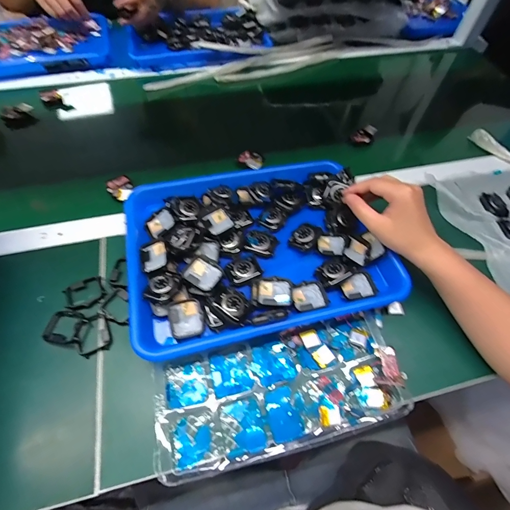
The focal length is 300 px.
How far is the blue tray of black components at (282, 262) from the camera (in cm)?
40.0
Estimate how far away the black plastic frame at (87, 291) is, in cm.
37.4
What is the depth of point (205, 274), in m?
0.353
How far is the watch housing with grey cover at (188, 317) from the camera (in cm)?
34.4
